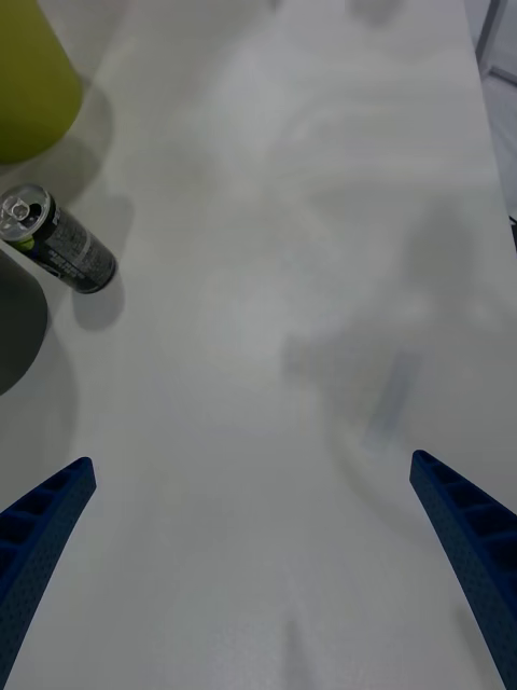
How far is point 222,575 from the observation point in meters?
0.315

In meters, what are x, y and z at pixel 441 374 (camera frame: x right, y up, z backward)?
(0.141, -0.021, -0.322)

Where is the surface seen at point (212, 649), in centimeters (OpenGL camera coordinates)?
(-3.2, -21.7, -30.2)

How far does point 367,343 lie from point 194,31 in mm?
428

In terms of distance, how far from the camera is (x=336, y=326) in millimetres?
351

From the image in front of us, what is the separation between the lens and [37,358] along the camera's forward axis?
405 millimetres

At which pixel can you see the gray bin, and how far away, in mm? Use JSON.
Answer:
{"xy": [16, 330], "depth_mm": 377}

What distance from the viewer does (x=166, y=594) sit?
31.9cm

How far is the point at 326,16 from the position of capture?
1.490 feet

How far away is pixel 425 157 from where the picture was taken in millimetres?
378

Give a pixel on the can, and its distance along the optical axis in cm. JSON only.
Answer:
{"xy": [55, 239], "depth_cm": 33.5}

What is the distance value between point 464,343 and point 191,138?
0.338m

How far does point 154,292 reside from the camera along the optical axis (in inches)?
15.67

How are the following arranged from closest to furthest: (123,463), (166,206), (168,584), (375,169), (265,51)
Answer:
1. (168,584)
2. (123,463)
3. (375,169)
4. (166,206)
5. (265,51)

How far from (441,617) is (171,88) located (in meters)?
0.553

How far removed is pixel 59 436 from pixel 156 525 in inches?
4.79

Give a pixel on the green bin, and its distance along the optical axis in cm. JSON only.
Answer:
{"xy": [32, 87], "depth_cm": 43.0}

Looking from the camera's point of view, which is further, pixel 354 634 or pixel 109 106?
pixel 109 106

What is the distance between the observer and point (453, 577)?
0.285 metres

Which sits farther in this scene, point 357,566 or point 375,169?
point 375,169
